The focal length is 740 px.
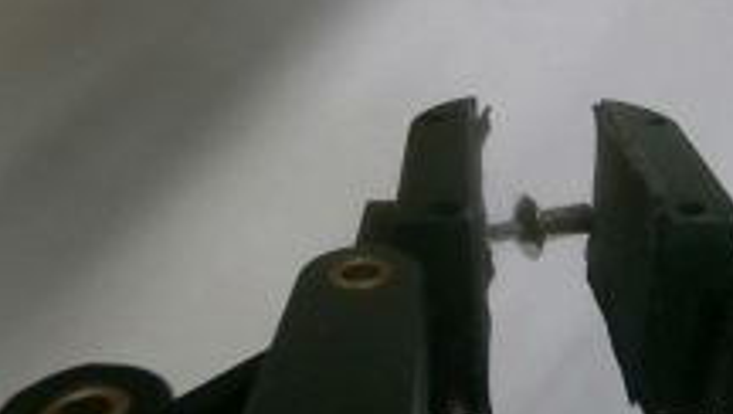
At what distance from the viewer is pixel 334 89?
19.0 centimetres

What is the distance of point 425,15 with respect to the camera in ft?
0.65

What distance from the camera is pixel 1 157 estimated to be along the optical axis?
0.614ft

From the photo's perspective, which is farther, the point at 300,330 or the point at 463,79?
the point at 463,79

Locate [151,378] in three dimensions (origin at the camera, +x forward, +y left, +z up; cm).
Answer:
(7.1, 1.9, -1.6)

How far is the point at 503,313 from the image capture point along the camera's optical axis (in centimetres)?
17.0

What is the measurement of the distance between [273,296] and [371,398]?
112mm

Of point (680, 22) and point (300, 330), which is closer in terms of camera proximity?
point (300, 330)

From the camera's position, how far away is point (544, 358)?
0.17 meters

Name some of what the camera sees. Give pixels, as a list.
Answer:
- small silver screw (541, 225)

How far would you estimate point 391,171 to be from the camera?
182 millimetres

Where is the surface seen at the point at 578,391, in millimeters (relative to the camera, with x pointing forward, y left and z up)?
(163, -49, -43)

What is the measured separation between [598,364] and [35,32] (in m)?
0.16

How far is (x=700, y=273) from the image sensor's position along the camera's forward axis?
0.08m

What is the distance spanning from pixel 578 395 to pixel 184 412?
0.11 meters

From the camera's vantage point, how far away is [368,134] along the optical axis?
0.19 metres

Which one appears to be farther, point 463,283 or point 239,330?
point 239,330

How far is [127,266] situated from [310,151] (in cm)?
4.9
